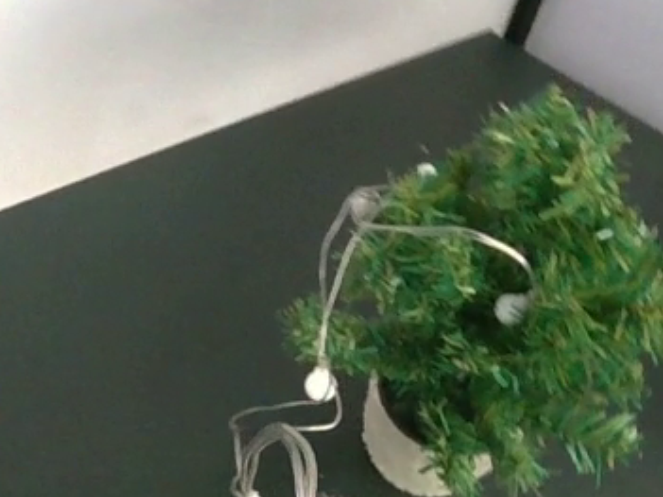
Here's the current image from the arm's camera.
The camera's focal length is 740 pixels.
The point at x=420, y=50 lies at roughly 38.5 in from the camera.
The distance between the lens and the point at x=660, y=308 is 14.1 in.
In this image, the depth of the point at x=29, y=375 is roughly 20.7 in.
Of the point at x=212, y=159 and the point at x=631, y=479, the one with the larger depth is the point at x=212, y=159.
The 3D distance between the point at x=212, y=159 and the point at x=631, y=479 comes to 18.6 in.
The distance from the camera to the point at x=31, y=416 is 19.8 in.
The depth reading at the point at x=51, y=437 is 19.5 in.
